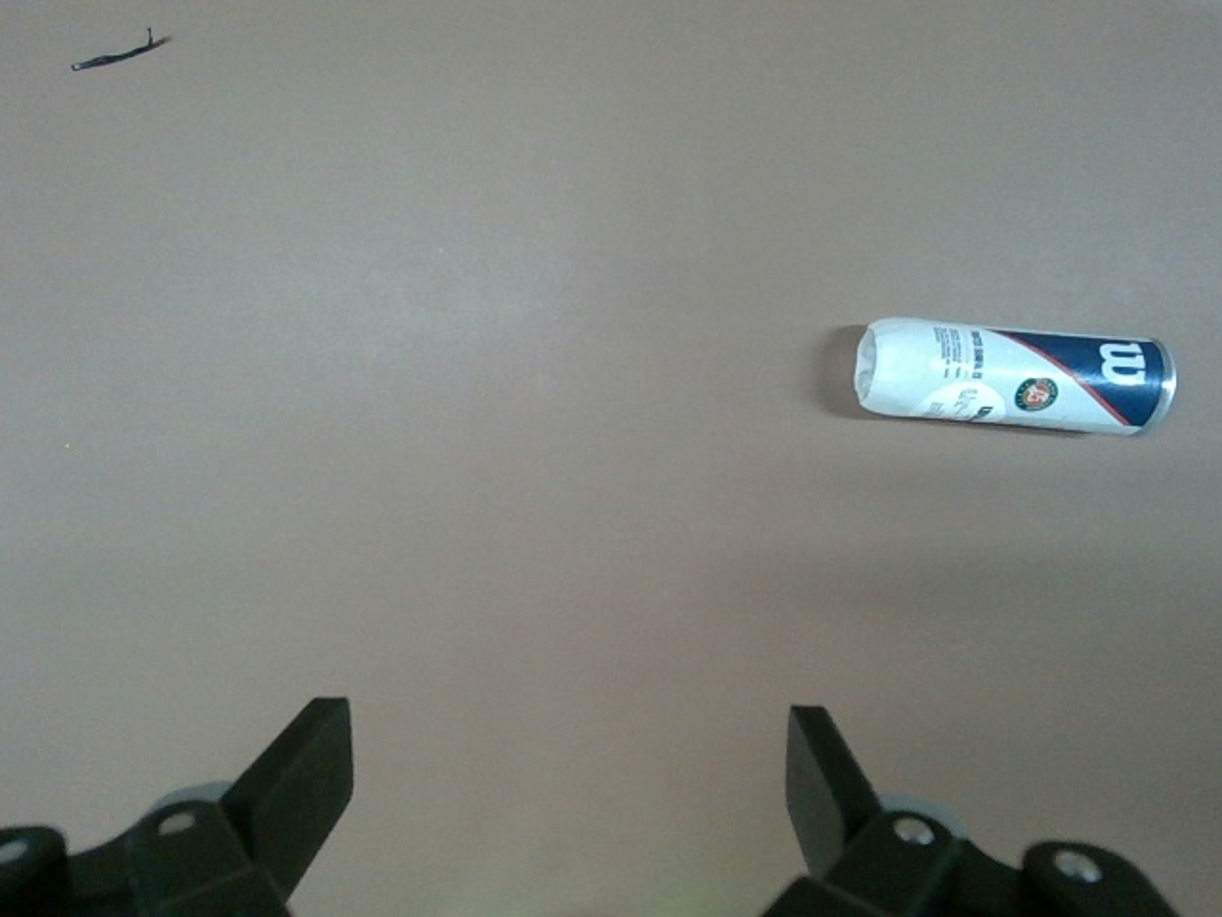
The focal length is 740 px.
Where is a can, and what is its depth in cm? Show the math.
Pixel: (940, 371)
Edges: (858, 363), (1174, 390)
Span in the image = √((1174 − 858)² + (390 − 363)²) = 317 px
True span ≈ 22.5 cm
Depth = focal length × true span ÷ span in the image = 740 × 22.5 ÷ 317 = 52.5 cm
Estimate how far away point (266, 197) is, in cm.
62.2
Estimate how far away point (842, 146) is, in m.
0.594
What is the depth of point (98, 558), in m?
0.671
